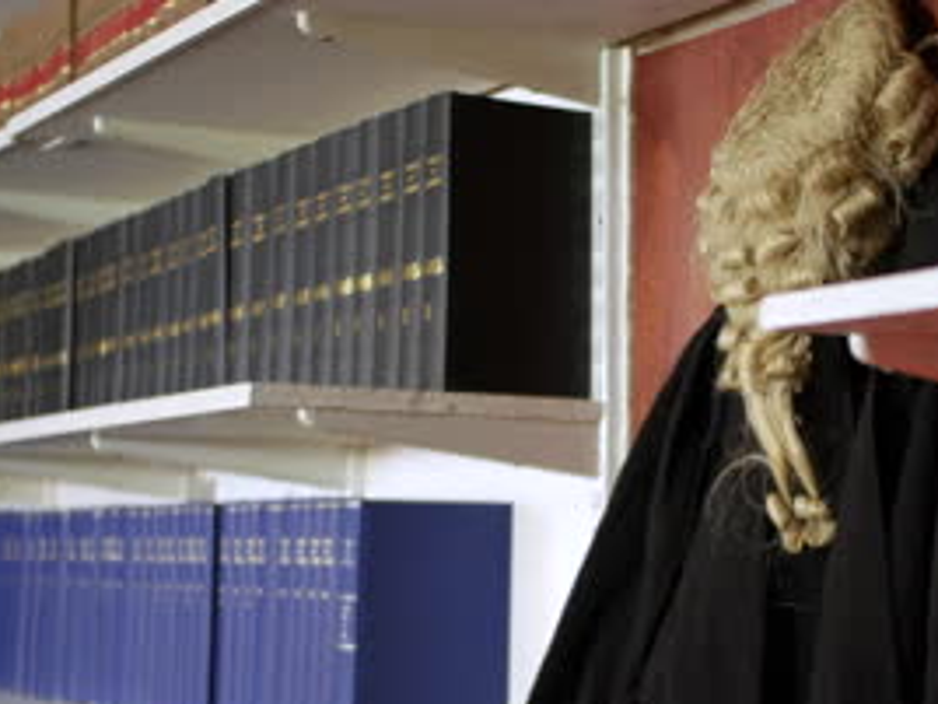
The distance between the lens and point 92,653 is 3.44 m.
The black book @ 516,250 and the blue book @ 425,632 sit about 0.35 m from each other.
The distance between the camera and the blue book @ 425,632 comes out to 2.83 m.
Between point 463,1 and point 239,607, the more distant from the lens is point 239,607.
